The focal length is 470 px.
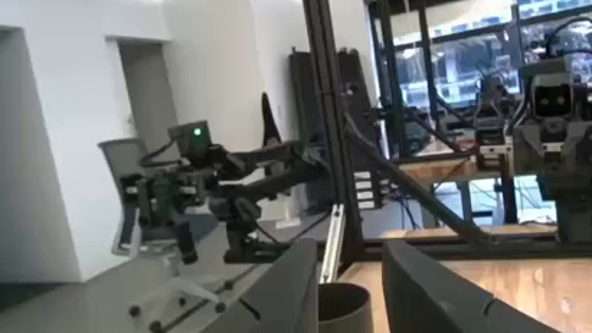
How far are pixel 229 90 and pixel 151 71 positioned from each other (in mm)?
800

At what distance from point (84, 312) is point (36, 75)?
1.754 m

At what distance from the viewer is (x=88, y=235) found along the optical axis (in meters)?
3.780

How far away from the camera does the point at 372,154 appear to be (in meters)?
0.804

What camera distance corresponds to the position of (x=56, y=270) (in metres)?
3.740

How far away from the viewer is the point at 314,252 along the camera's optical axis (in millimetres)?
97

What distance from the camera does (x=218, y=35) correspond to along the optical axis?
4.363 m

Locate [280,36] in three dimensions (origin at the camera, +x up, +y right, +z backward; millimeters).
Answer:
(1249, -148, -4589)

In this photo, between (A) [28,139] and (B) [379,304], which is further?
(A) [28,139]

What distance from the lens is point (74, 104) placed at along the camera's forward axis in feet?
12.334

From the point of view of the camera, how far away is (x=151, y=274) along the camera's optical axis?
151.51 inches

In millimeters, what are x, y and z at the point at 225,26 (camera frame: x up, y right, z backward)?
(1265, -636, -4331)

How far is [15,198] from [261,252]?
11.549 ft

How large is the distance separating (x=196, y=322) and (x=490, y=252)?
7.857 feet

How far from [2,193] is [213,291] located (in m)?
2.003

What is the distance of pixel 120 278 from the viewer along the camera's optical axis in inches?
152.30

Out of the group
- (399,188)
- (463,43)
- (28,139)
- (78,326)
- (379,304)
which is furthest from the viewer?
(463,43)

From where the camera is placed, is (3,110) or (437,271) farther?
(3,110)

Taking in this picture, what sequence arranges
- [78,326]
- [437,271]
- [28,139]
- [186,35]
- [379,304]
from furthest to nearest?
[186,35] > [28,139] > [78,326] > [379,304] > [437,271]

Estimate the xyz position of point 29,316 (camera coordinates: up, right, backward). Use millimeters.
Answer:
(-1077, -1909, -3400)

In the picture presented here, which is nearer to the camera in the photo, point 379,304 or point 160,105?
point 379,304

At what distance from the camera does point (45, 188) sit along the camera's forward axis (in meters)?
3.646
